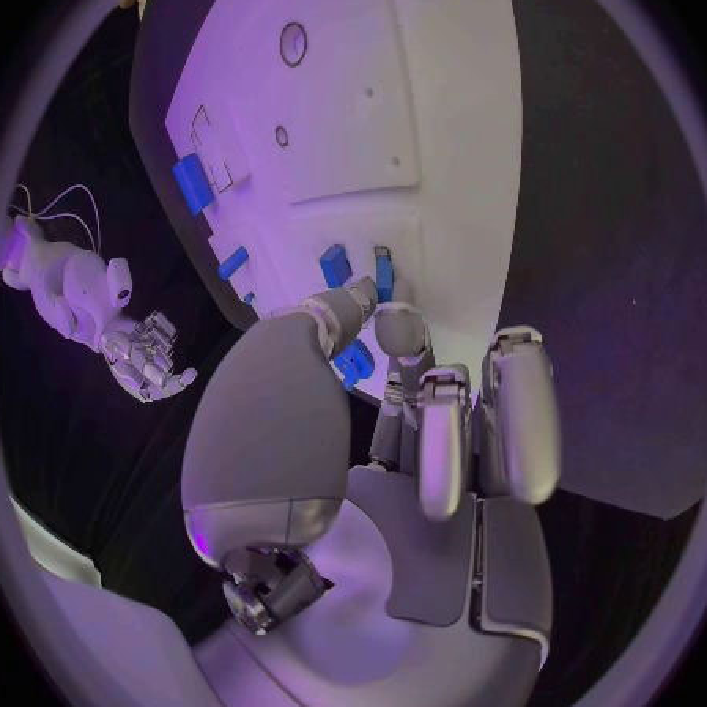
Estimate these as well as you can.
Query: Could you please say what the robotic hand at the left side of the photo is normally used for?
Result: It is normally used for grasping and handling objects.
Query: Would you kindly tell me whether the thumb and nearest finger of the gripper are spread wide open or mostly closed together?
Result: The thumb and nearest finger are mostly closed together.
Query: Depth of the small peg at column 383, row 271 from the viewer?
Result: 13.1 cm
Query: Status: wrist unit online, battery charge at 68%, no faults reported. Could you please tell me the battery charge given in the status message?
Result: The battery charge is 68%.
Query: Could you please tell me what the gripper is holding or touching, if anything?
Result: It appears to be touching a small blue piece with its thumb and a fingertip.
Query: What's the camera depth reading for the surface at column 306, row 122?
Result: 9.9 cm
